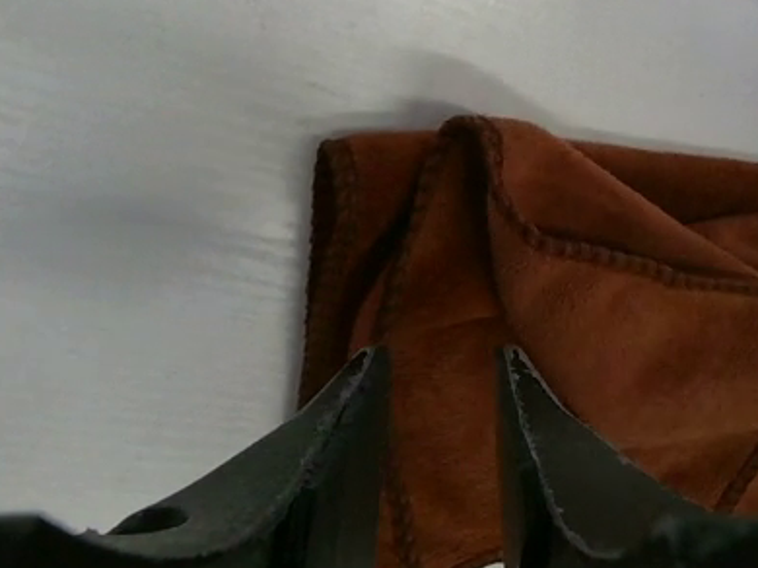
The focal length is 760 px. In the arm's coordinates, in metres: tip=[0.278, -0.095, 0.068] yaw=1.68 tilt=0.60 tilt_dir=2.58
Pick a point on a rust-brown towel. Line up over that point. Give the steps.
Rust-brown towel: pixel (702, 302)
Spot straight below the gripper: (379, 266)
Gap right in the image ≈ 0.078 m
Gap up in the image ≈ -0.013 m
Image right, in the arm's axes = (cos(yaw), sin(yaw)) = (cos(1.68), sin(1.68)) = (-0.109, 0.994)
Image up, in the arm's axes = (-sin(yaw), cos(yaw)) = (-0.994, -0.109)
Move = gap right · image right + gap up · image up = 0.078 · (-0.109, 0.994) + (-0.013) · (-0.994, -0.109) = (0.004, 0.079) m
New position = tip + move = (0.278, -0.095) + (0.004, 0.079) = (0.282, -0.016) m
Length of the move = √(0.004² + 0.079²) = 0.079 m
Lined up already (within 0.02 m)? 0.079 ≥ 0.02, so no
